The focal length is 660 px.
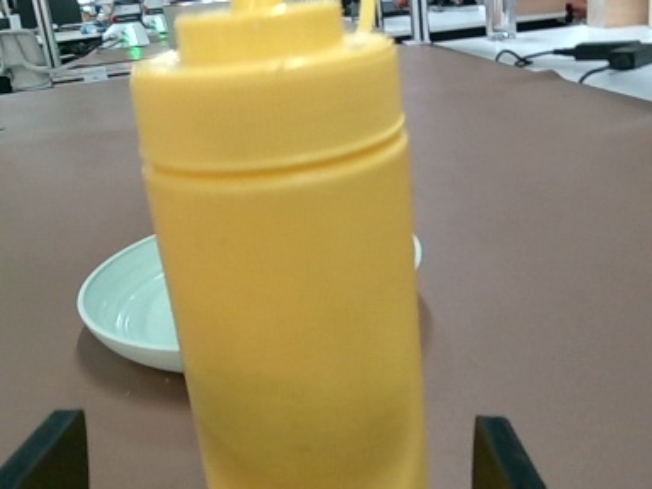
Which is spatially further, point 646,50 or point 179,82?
point 646,50

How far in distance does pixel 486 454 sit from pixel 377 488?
0.128 ft

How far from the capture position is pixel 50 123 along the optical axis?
112.3 cm

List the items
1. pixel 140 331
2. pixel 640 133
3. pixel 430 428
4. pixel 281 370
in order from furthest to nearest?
1. pixel 640 133
2. pixel 140 331
3. pixel 430 428
4. pixel 281 370

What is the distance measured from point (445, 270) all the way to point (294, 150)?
29.6 centimetres

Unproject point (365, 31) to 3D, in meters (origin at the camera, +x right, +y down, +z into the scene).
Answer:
(0.010, -0.053, 0.161)

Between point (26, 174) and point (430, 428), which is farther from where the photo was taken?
point (26, 174)

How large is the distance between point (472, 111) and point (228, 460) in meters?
0.749

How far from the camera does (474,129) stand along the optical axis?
75.2cm

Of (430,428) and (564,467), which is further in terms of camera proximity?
(430,428)

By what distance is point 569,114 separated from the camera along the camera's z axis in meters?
0.774

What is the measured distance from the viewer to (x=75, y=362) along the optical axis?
1.156ft

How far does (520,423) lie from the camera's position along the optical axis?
10.56 inches

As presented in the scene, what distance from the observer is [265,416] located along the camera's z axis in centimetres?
15.2

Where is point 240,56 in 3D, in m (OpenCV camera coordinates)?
(-0.016, -0.036, 0.124)

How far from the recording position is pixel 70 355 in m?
0.361

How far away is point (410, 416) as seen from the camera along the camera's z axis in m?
0.170

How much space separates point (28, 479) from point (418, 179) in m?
0.504

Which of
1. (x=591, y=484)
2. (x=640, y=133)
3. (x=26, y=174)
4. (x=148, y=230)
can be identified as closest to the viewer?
(x=591, y=484)

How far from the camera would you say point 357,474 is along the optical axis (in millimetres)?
162

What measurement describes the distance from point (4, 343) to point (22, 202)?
1.067 ft

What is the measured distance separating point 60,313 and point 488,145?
0.453 metres

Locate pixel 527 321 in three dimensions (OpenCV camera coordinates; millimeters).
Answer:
(104, 39, 341)
